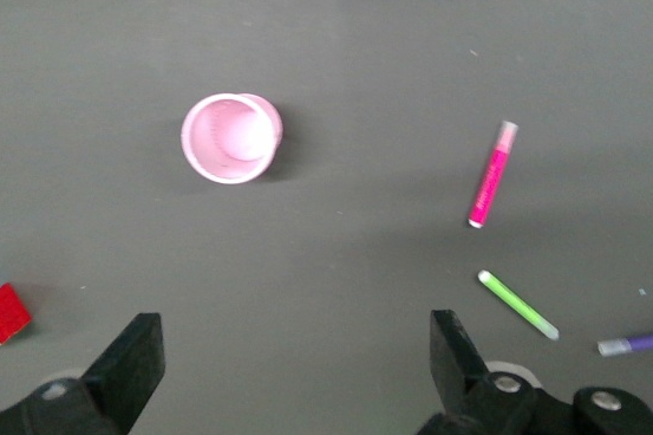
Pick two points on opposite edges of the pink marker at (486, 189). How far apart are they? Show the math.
Physical size: about 13.4 cm
Opposite edges: (473, 227), (511, 123)
Size in pixels = sqrt((511 - 473)^2 + (227 - 123)^2) = 111 px
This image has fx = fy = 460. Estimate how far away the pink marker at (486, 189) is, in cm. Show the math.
Depth = focal length * physical size / size in pixels = 460 * 13.4 / 111 = 55.5 cm
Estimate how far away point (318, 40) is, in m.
0.527
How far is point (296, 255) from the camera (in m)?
0.578
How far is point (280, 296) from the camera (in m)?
0.589
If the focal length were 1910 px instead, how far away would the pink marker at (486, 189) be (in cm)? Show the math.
Depth = focal length * physical size / size in pixels = 1910 * 13.4 / 111 = 230.6 cm
